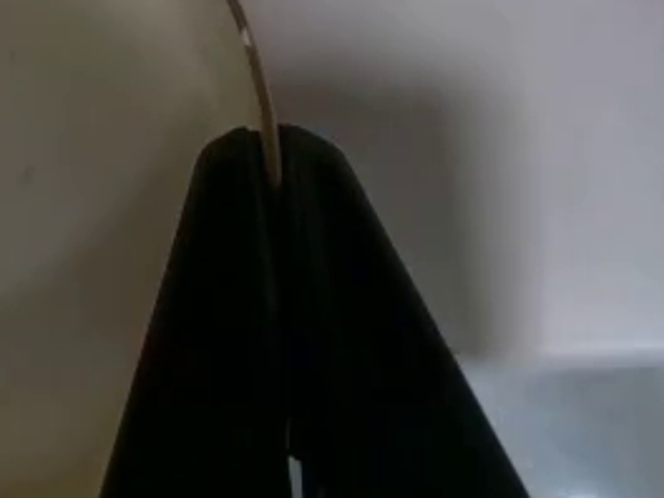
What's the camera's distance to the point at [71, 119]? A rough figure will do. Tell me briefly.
Somewhere near 0.16 m.

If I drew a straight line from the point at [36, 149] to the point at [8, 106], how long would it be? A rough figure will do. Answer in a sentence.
That's roughly 0.01 m.

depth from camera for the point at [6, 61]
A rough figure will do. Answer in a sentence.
It's about 0.16 m away.

